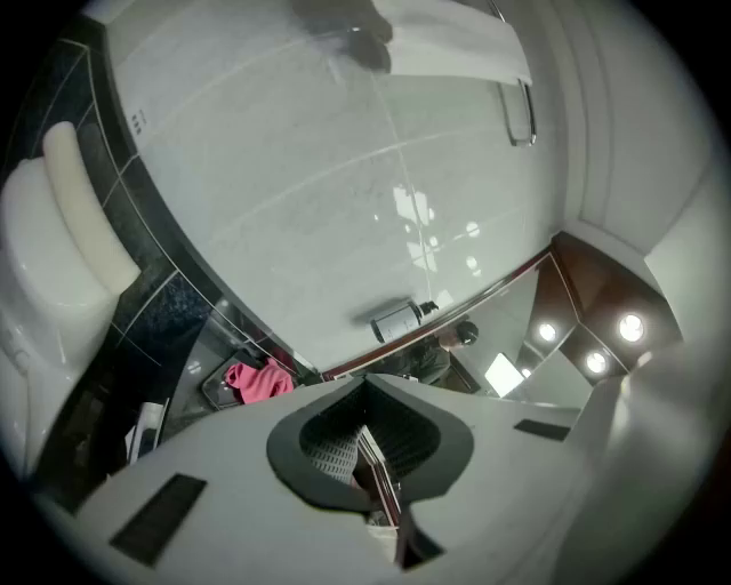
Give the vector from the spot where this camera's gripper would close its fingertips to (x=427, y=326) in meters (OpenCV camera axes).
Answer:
(0.194, 0.053, 0.389)

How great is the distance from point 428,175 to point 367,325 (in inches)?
14.62

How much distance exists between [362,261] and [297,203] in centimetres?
16.2

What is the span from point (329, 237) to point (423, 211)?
18.6 centimetres

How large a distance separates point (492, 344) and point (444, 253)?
4.033ft

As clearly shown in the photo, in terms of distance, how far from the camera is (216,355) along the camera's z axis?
28.2 cm

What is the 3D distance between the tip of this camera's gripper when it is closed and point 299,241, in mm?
256

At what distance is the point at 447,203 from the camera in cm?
30.6

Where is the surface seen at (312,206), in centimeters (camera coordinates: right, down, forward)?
(-7.9, -13.8, 25.6)

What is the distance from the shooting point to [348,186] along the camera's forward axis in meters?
0.25

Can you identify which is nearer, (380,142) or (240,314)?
(380,142)

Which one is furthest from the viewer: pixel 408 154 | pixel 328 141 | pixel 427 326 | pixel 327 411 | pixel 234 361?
pixel 427 326

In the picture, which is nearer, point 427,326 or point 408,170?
point 408,170

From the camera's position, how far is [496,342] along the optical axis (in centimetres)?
112.1

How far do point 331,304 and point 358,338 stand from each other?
14.8cm

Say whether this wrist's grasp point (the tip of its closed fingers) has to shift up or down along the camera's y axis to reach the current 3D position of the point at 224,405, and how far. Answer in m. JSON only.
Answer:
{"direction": "down", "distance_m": 0.166}

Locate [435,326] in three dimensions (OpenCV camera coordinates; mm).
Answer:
(227, 107, 495)

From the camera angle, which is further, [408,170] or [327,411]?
[408,170]

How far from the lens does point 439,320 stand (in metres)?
0.50

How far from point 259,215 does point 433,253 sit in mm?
358

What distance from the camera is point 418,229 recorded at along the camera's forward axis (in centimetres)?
32.8

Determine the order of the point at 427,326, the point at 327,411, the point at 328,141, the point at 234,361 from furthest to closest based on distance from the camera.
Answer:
the point at 427,326
the point at 234,361
the point at 328,141
the point at 327,411

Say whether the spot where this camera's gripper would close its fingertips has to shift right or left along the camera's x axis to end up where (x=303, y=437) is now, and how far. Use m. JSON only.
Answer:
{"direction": "left", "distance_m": 0.030}

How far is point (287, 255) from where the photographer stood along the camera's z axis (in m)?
0.30

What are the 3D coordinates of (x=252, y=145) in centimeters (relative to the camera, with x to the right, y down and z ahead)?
(-15.2, -20.4, 17.3)

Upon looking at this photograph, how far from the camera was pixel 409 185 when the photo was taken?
269mm

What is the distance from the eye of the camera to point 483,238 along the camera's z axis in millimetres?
385
